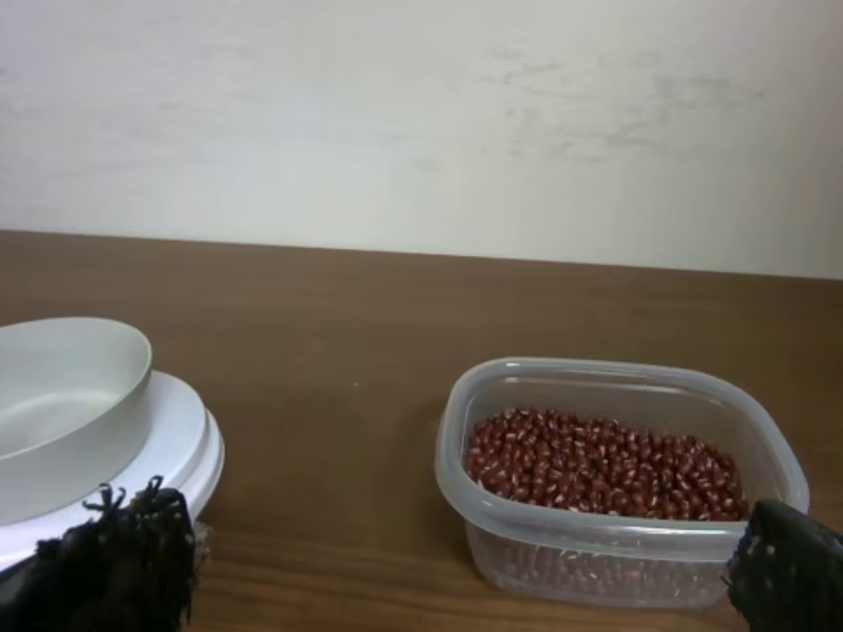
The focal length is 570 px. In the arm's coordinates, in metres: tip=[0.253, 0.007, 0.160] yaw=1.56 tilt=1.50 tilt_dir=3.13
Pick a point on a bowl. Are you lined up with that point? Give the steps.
Bowl: pixel (30, 415)
Where the gripper would land if lowered straight down: below the picture
Offset right in the picture ~ -0.241 m
Offset up in the picture ~ 0.179 m
Picture right, in the arm's axes = (cos(yaw), sin(yaw)) = (cos(1.56), sin(1.56)) = (0.011, 1.000)
Picture up, in the arm's axes = (-sin(yaw), cos(yaw)) = (-1.000, 0.011)
Move = offset right * picture right + offset up * picture up = -0.241 * (0.011, 1.000) + 0.179 * (-1.000, 0.011) = (-0.182, -0.239) m
Target = tip + move = (0.253, 0.007) + (-0.182, -0.239) = (0.071, -0.232) m
Length of the move = sqrt((-0.182)**2 + (-0.239)**2) = 0.300 m
Lined up (within 0.02 m)? 0.300 >= 0.02, so no
